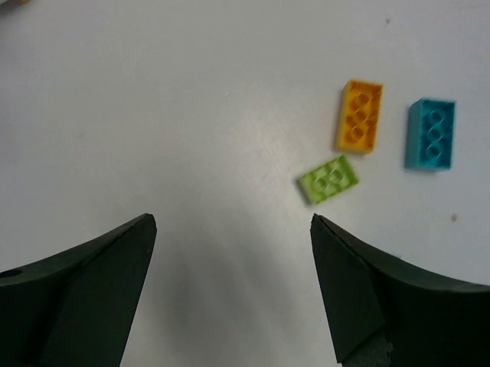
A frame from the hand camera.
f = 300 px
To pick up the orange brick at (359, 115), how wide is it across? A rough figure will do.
Approximately 3 cm

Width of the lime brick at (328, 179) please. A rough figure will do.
Approximately 3 cm

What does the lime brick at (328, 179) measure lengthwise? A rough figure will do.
Approximately 5 cm

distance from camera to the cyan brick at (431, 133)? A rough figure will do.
Approximately 27 cm

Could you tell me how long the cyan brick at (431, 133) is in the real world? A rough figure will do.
Approximately 7 cm

